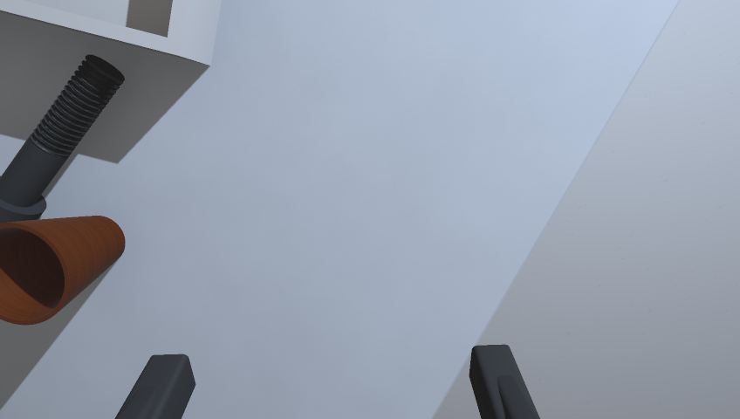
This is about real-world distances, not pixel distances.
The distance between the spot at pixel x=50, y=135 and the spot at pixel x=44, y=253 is 6 centimeters.
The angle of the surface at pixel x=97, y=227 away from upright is 10°.
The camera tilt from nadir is 12°.
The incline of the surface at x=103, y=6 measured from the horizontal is 0°.
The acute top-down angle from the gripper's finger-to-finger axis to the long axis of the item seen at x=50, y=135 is 47°.
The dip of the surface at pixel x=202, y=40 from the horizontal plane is 90°.
